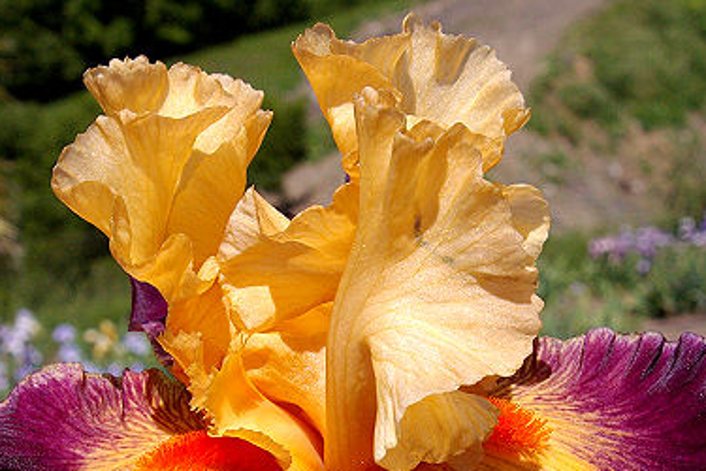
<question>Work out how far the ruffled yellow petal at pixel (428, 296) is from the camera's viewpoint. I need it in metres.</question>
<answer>Its depth is about 0.240 metres.</answer>
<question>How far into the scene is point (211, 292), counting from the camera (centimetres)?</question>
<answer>Approximately 26.4 centimetres.</answer>
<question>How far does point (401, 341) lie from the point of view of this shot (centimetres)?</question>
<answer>Estimated at 23.9 centimetres.</answer>
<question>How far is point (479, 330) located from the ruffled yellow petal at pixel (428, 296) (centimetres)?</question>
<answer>About 1.0 centimetres apart.</answer>
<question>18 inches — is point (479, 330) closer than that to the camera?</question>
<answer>Yes</answer>
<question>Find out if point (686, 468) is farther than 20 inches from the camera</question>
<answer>No</answer>
